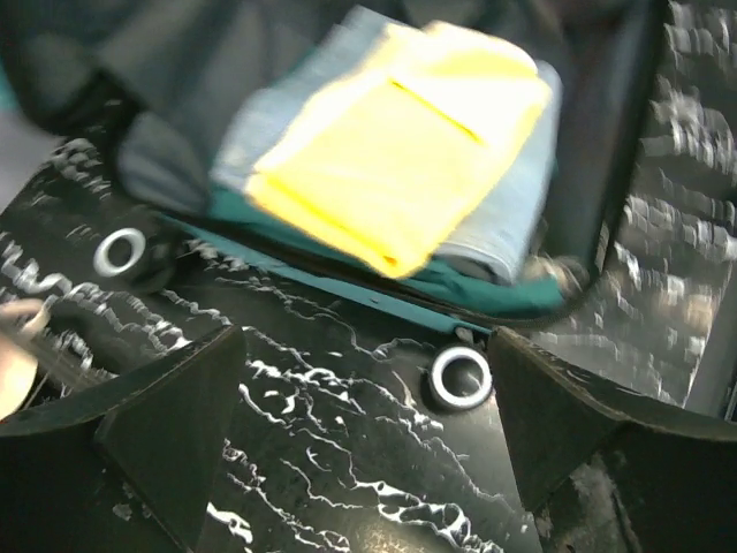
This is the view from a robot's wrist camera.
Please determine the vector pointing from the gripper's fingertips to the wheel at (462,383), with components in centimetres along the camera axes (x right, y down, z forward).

[7.8, 6.6, 22.3]

